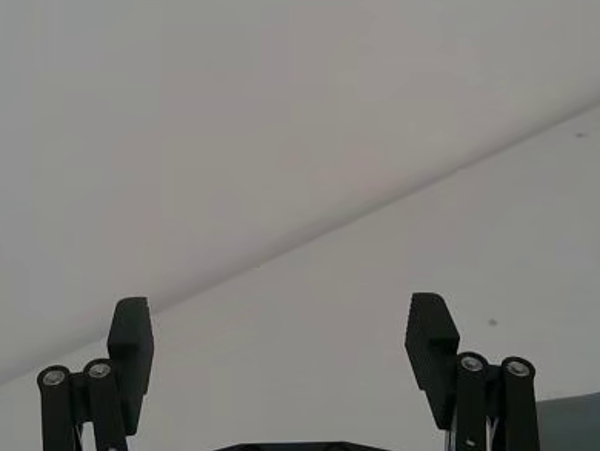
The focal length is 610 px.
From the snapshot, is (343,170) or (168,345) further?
(343,170)

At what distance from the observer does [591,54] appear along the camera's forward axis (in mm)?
587

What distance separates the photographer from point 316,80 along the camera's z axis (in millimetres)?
424

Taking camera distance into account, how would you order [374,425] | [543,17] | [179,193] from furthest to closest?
[543,17]
[179,193]
[374,425]

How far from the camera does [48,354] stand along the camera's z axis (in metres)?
0.376

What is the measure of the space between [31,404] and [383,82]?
0.325m

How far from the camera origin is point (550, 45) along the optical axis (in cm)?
55.1

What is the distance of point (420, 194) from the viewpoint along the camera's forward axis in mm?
475

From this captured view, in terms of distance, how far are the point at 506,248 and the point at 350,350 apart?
142 millimetres

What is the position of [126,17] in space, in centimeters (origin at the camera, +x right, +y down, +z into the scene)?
(-9.6, -11.5, 33.1)

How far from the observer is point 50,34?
0.312 m

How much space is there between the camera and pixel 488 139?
554 mm

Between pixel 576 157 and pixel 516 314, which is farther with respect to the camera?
pixel 576 157

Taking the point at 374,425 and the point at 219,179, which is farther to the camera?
the point at 219,179

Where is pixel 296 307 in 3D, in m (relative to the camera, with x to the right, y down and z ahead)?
(-0.003, 0.049, 0.361)

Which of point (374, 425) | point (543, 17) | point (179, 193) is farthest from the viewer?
point (543, 17)

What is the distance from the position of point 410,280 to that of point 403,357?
0.070 meters

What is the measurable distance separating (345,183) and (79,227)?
8.15 inches

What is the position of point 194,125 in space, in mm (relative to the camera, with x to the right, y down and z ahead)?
(-67, -63, 382)

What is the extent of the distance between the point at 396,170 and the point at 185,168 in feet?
0.626

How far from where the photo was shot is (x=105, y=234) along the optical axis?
0.374 m

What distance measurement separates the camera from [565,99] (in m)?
0.593

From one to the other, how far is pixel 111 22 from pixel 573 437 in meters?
0.302
